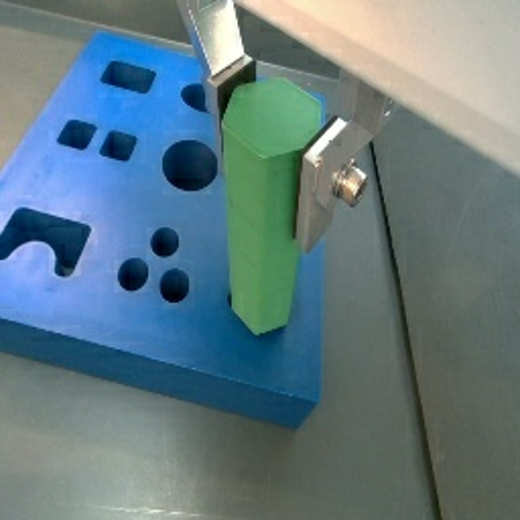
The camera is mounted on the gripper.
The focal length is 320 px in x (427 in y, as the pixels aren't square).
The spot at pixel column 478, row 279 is 5.3 cm above the table.
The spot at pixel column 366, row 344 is 0.0 cm above the table.
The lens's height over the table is 22.6 cm.
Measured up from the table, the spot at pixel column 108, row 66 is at 4.9 cm.
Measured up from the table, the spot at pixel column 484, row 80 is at 20.0 cm.
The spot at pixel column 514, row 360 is 5.7 cm above the table.
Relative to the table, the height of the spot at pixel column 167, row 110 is 5.0 cm.
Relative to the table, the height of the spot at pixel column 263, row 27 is 3.3 cm.
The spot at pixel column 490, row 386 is 4.4 cm above the table.
